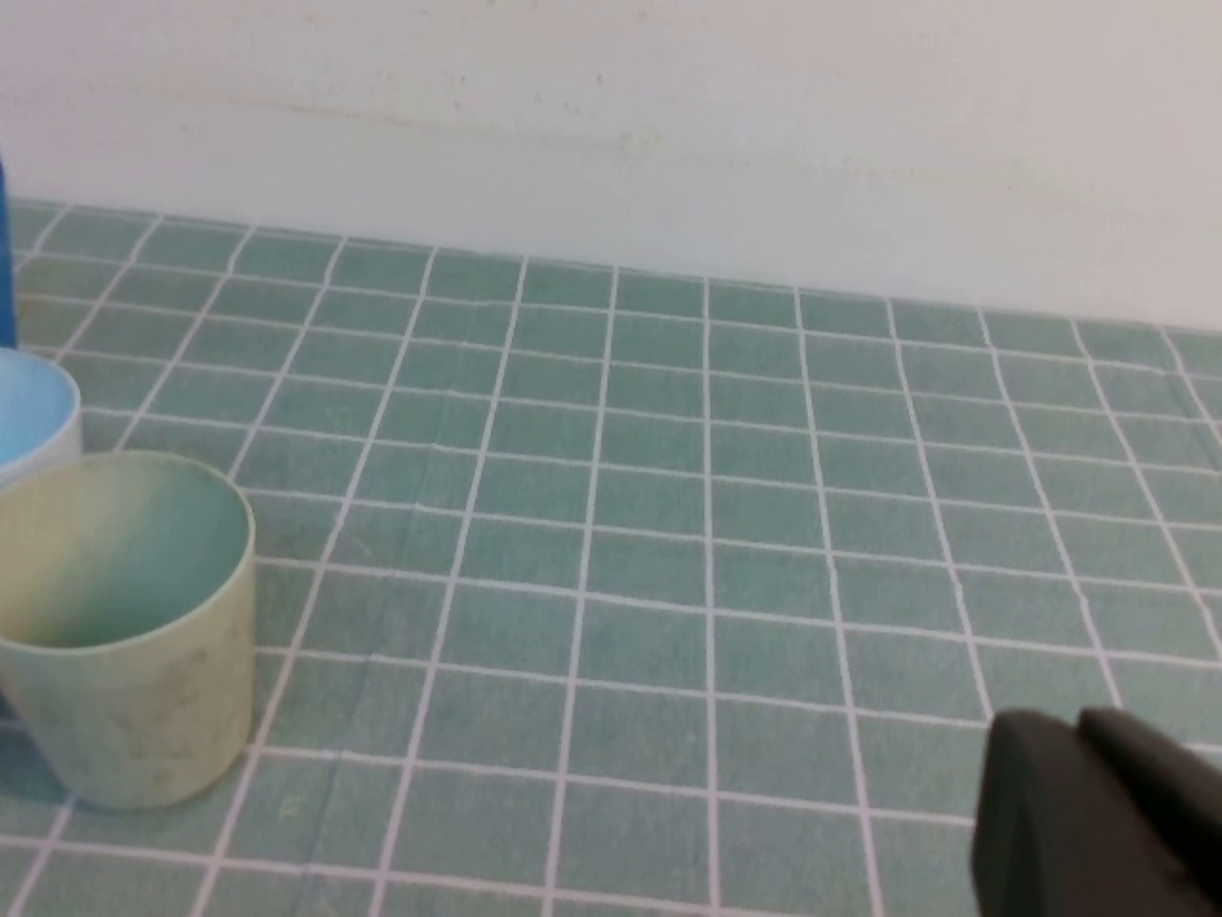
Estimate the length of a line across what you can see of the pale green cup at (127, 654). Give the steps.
True size ~ 11.0 cm
Opposite edges: (127, 453), (127, 809)
Size in the image = 809 - 453 = 356 px
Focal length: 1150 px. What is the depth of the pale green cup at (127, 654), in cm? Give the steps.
Depth = focal length * true size / size in the image = 1150 * 11.0 / 356 = 35.5 cm
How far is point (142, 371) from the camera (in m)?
0.531
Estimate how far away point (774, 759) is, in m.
0.407
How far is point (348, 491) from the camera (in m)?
0.485
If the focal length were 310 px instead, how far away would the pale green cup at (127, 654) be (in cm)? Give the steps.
Depth = focal length * true size / size in the image = 310 * 11.0 / 356 = 9.6 cm
